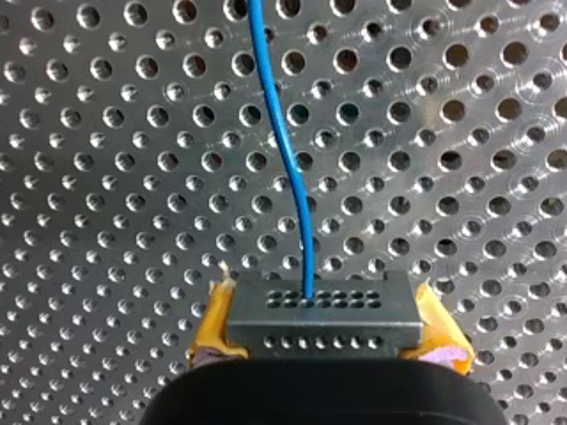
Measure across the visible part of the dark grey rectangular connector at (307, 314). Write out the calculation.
Physical span ≈ 4.3 cm
Opposite edges: (229, 314), (419, 314)
Span in pixels = 419 − 229 = 190 px
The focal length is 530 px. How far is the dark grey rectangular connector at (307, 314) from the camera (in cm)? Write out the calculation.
Distance from the camera = focal length × physical span / span in pixels = 530 × 4.3 / 190 = 12.0 cm
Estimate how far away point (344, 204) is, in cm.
23.2
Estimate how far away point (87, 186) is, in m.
0.247
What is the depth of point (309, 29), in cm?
19.8
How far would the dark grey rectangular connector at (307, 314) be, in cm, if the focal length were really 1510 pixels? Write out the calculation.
Distance from the camera = focal length × physical span / span in pixels = 1510 × 4.3 / 190 = 34.2 cm
